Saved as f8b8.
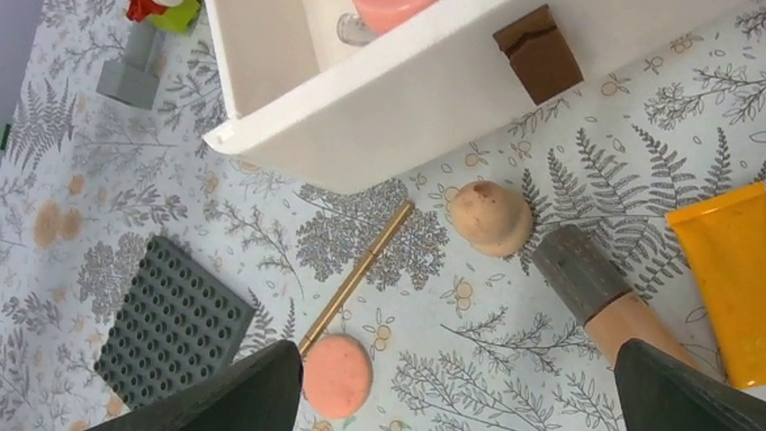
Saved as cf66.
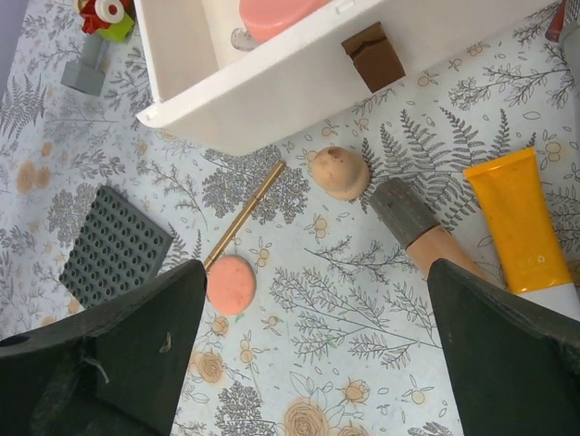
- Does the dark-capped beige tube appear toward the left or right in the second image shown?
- right
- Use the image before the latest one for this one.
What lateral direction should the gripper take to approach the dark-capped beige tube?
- right
